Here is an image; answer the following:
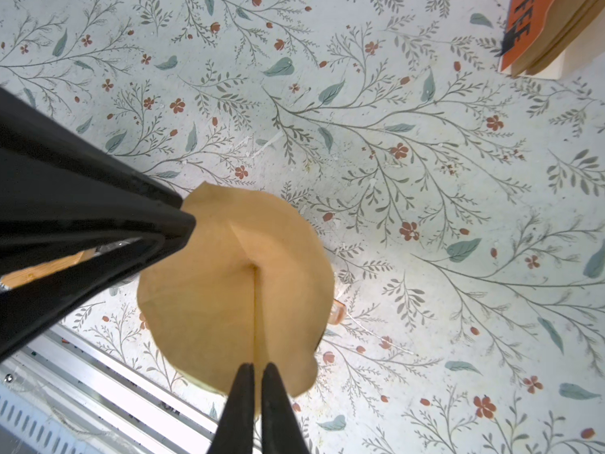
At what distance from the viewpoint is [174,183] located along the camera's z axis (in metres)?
0.284

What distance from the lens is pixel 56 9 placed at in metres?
0.289

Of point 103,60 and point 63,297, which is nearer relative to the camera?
point 63,297

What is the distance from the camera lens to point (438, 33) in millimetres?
299

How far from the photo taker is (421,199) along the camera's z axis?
292 mm

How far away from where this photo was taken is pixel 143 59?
0.951ft

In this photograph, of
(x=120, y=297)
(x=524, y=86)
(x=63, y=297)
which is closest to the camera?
(x=63, y=297)

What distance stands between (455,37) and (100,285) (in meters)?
0.366

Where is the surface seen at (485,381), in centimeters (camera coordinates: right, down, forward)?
(16.5, 13.4, 28.5)

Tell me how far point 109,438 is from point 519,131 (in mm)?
513

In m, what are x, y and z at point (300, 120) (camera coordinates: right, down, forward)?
(-0.006, -0.106, 0.292)

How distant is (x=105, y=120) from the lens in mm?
285

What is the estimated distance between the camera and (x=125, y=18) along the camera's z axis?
291 mm

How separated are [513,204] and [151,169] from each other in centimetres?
37.0

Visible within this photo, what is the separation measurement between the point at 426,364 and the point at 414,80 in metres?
0.262

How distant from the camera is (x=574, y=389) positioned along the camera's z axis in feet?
0.940

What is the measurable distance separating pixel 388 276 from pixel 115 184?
259mm

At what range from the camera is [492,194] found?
0.293 m

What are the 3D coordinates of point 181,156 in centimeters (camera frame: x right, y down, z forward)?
(-13.8, -7.5, 28.6)

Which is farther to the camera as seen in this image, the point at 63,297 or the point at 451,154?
the point at 451,154

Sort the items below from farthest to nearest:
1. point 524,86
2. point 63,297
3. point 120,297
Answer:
1. point 524,86
2. point 120,297
3. point 63,297

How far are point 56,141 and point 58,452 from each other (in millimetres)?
388
